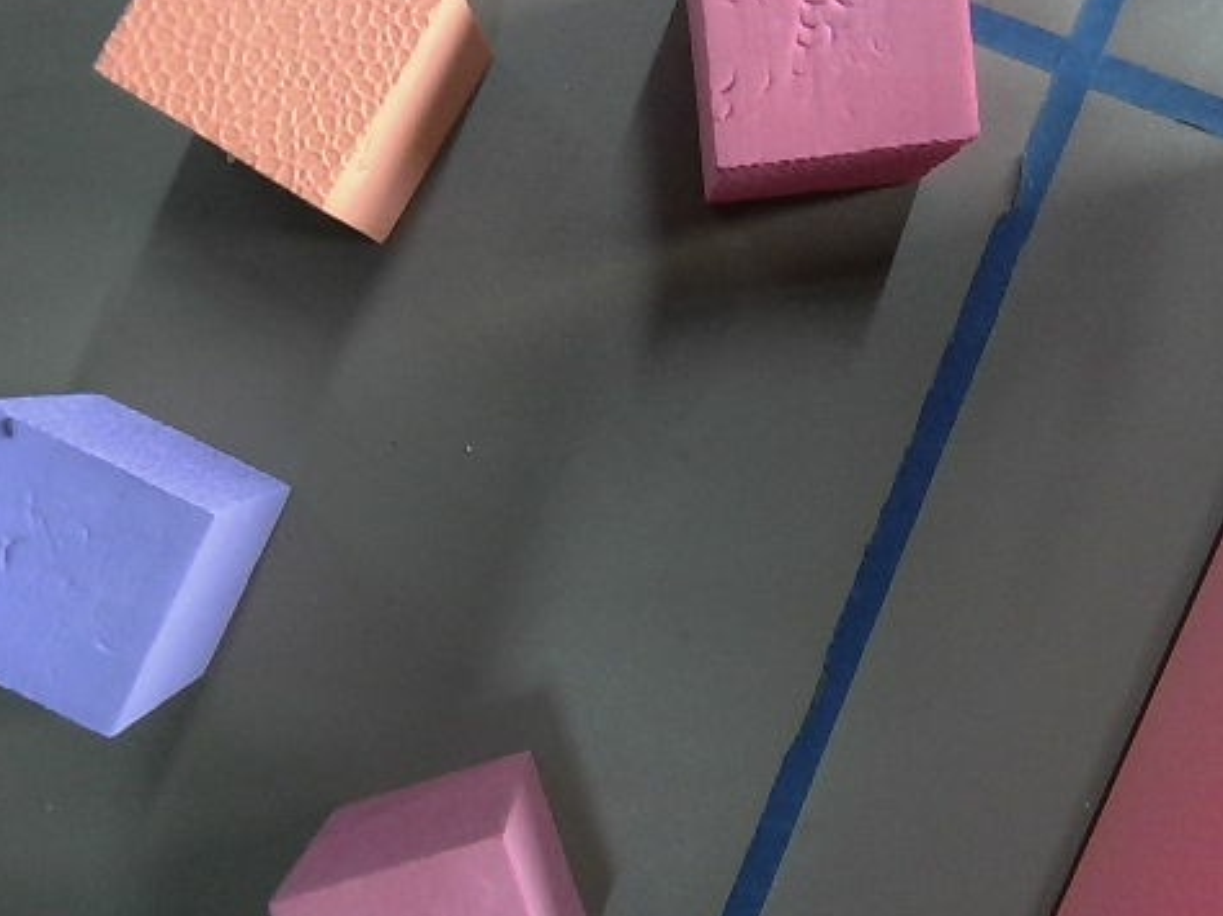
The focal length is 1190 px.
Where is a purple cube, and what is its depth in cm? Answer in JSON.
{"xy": [89, 550], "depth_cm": 27.7}
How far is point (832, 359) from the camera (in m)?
0.33
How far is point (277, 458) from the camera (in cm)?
33.3
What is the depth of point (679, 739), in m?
0.34
